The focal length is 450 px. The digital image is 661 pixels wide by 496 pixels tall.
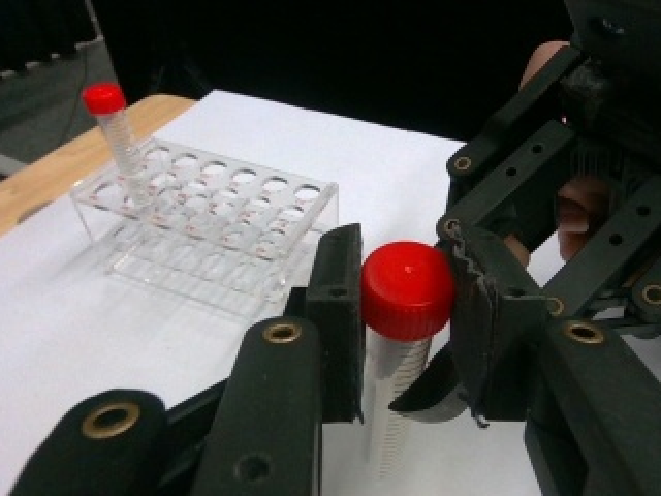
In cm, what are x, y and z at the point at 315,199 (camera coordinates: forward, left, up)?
(29.1, 0.9, 3.1)

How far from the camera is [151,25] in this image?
4.186 ft

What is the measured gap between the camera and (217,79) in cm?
130.2

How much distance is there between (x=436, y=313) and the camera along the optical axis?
0.08 meters

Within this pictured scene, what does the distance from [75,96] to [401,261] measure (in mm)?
2230

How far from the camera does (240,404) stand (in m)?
0.06

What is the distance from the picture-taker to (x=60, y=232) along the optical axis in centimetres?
37.9

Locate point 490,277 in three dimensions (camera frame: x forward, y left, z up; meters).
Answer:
(0.075, -0.027, -0.005)

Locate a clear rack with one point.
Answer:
[209, 222]

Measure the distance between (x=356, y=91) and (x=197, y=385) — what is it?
32.07 inches

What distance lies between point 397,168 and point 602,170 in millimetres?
313

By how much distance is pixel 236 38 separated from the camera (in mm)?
1142

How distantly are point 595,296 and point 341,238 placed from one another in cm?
6.5

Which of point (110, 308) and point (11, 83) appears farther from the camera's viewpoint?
point (11, 83)

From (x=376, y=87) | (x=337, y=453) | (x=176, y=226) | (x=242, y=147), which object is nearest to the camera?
(x=337, y=453)

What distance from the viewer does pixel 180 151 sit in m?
0.33

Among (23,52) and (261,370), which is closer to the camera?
(261,370)

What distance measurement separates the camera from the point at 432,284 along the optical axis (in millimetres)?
84
